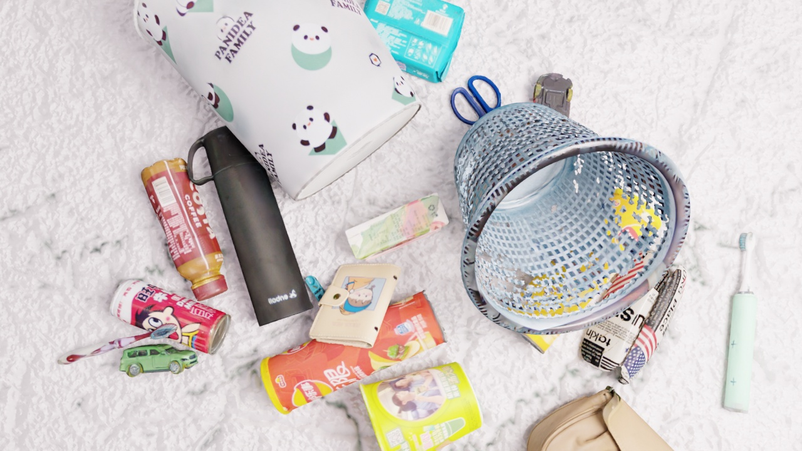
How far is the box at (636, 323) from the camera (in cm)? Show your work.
Opposite edges: (684, 268), (593, 366)
True size: about 16.4 cm
Size in pixels = sqrt((684 - 593)^2 + (366 - 268)^2) = 134 px
Focal length: about 570 px
Distance from the camera = focal length * true size / size in pixels = 570 * 16.4 / 134 = 69.8 cm
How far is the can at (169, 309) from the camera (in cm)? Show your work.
Opposite edges: (114, 294), (224, 337)
True size: about 14.5 cm
Size in pixels = sqrt((224 - 114)^2 + (337 - 294)^2) = 118 px
Distance from the camera = focal length * true size / size in pixels = 570 * 14.5 / 118 = 70.0 cm
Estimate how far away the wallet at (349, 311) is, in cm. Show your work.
Opposite edges: (369, 263), (338, 344)
True size: about 10.3 cm
Size in pixels = sqrt((369 - 338)^2 + (344 - 263)^2) = 87 px
Distance from the camera = focal length * true size / size in pixels = 570 * 10.3 / 87 = 67.5 cm
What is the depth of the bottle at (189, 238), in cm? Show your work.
Opposite edges: (159, 160), (212, 296)
True size: about 18.0 cm
Size in pixels = sqrt((212 - 159)^2 + (296 - 160)^2) = 146 px
Distance from the camera = focal length * true size / size in pixels = 570 * 18.0 / 146 = 70.3 cm
